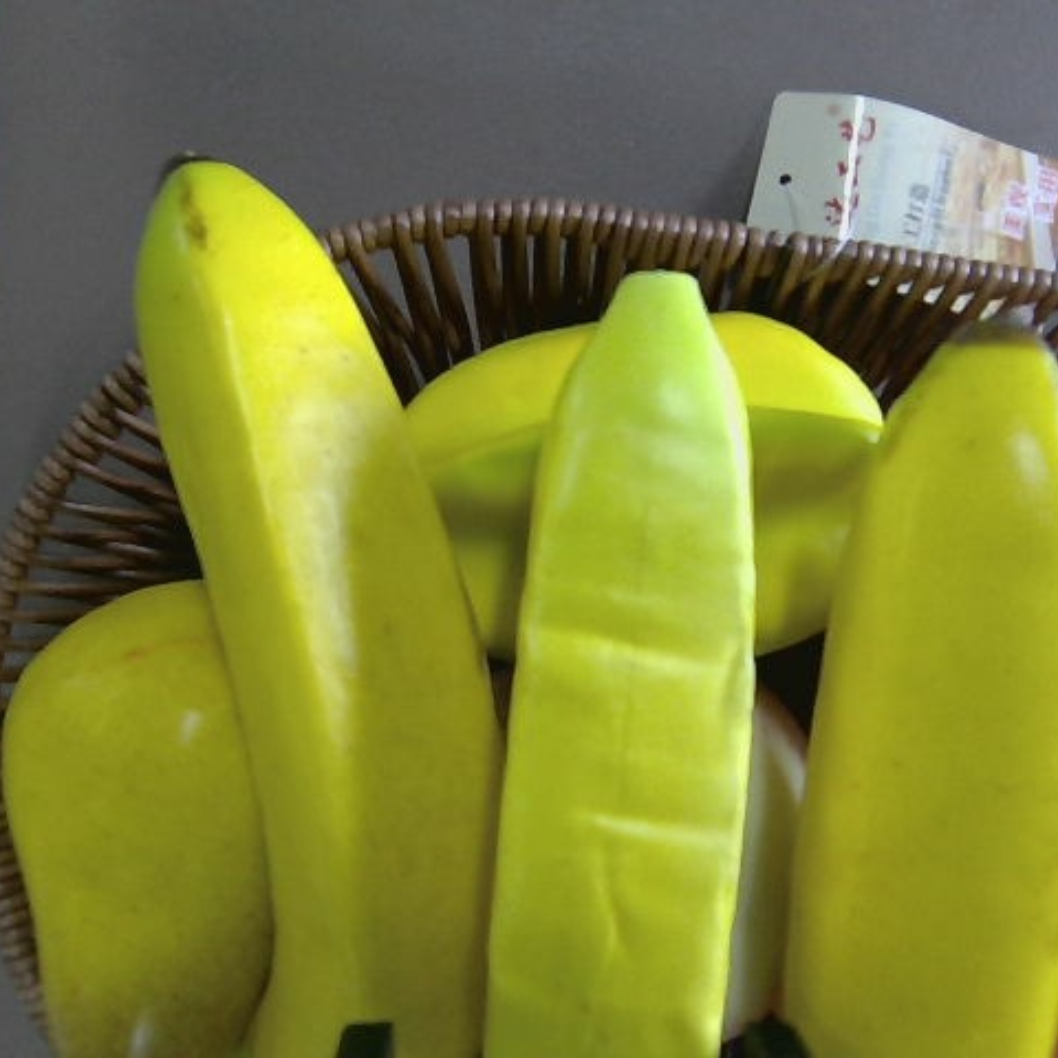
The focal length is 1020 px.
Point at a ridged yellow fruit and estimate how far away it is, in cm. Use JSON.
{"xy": [355, 662], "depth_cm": 15.2}
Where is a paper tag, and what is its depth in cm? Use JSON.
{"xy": [856, 166], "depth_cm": 22.8}
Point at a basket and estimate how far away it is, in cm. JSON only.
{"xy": [450, 276], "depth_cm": 20.3}
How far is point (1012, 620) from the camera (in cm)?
14.2
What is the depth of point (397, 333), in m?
0.214
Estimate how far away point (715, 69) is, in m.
0.235
